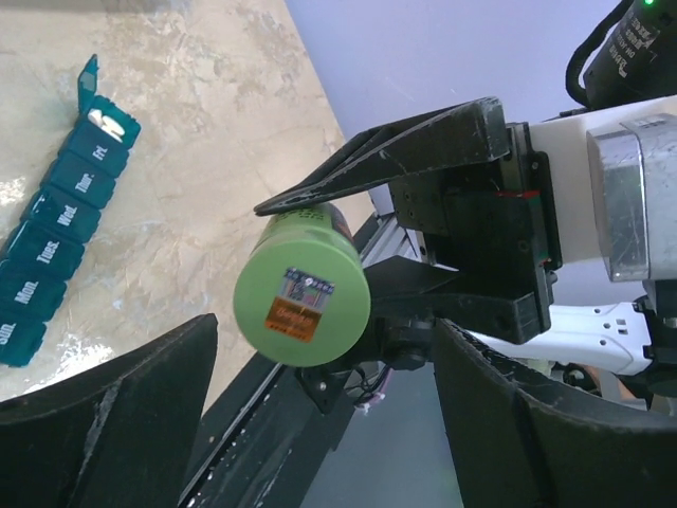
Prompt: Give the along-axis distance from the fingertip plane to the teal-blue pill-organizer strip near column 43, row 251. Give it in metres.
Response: roughly 0.098 m

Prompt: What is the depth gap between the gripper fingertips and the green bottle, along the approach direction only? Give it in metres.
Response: roughly 0.006 m

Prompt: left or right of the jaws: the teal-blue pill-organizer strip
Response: left

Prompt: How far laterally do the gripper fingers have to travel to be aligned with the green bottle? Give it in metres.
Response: left by 0.007 m

